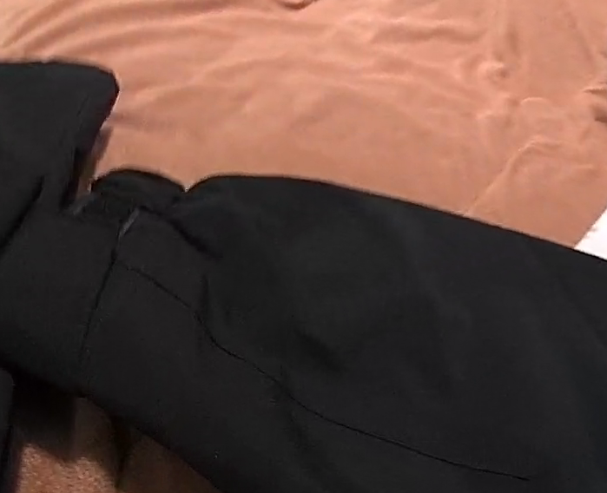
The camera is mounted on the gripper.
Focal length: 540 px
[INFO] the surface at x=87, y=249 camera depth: 14.5 cm
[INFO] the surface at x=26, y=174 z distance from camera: 16.3 cm
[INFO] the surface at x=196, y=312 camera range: 15.7 cm
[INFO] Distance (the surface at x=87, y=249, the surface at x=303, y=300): 8.3 cm
